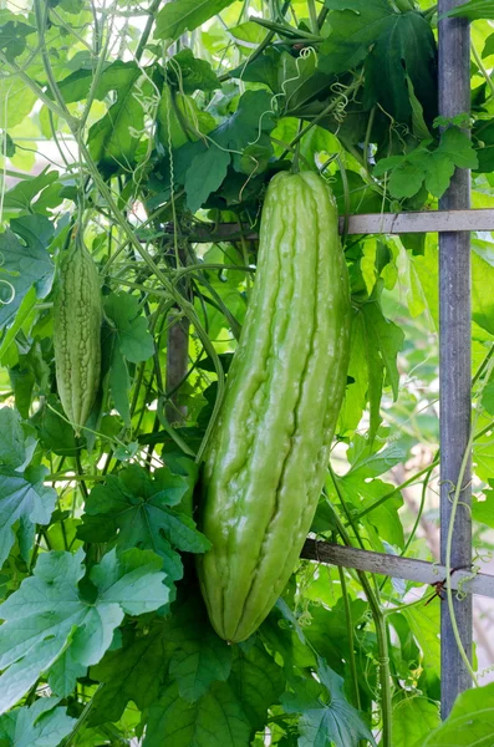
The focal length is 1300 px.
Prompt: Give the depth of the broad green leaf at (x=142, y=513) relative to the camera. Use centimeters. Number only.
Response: 81.9

